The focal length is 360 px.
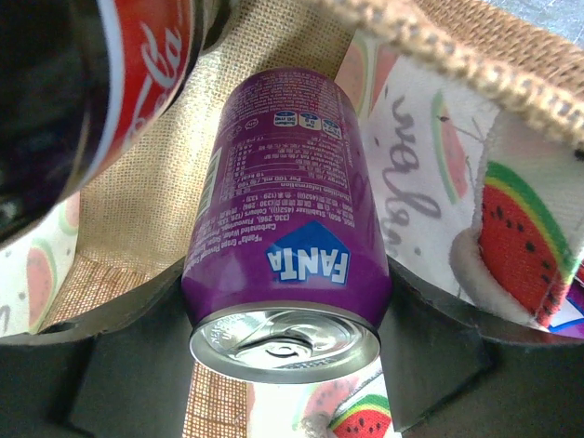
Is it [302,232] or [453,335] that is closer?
[453,335]

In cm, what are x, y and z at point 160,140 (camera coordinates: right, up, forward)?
(-7.0, 4.2, 19.4)

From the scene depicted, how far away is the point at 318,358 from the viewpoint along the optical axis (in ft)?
0.38

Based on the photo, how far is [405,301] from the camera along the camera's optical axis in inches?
3.93

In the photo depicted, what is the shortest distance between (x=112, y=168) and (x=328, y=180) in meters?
0.14

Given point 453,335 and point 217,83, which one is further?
point 217,83

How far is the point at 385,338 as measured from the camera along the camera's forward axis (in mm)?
120

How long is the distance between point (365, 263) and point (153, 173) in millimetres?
148

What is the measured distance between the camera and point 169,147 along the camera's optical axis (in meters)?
0.20

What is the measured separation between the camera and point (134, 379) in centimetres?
7.7

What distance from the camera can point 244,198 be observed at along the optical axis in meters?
0.11

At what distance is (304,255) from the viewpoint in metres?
0.10

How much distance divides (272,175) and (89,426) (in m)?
0.07

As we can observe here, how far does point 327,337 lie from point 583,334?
0.415 ft

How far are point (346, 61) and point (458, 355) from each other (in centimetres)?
14.3

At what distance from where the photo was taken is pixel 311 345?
10.8cm

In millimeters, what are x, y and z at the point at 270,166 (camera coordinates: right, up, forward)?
(-7, 16, 113)

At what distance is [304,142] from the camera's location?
121 millimetres

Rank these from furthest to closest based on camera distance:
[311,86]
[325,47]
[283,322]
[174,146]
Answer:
[174,146], [325,47], [311,86], [283,322]

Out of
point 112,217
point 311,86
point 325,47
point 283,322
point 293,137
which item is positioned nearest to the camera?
point 283,322

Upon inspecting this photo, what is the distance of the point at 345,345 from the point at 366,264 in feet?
0.09

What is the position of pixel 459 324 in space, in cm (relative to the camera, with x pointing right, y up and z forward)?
(3.6, -2.2, 7.6)

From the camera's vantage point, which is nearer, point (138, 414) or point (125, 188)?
point (138, 414)
